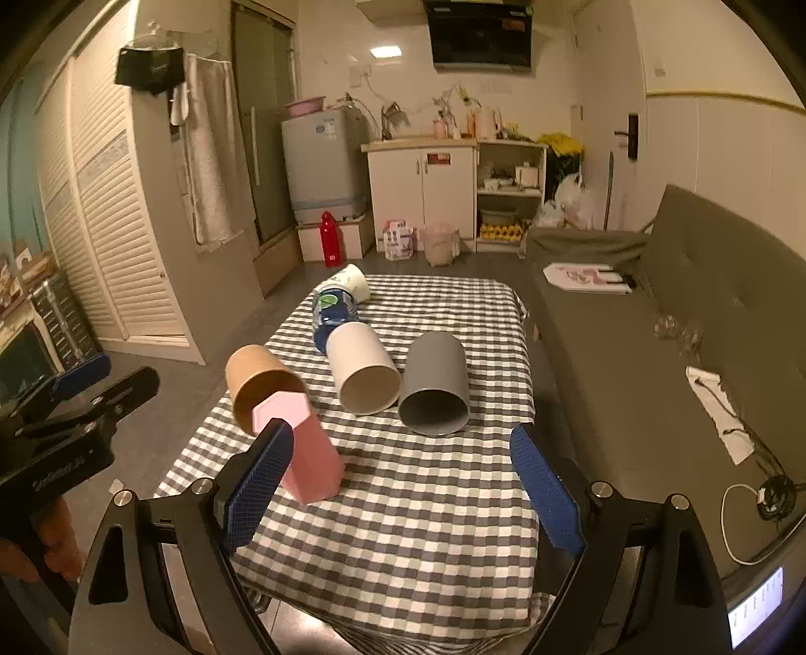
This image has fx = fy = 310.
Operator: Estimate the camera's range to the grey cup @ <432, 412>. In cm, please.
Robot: 33.2 cm.
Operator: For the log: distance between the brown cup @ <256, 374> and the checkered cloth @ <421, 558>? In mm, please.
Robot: 226 mm.
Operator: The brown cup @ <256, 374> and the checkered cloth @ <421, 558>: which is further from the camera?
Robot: The brown cup.
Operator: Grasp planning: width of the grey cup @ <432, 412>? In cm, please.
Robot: 6.3 cm.
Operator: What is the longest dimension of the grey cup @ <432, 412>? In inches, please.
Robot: 4.5 in.
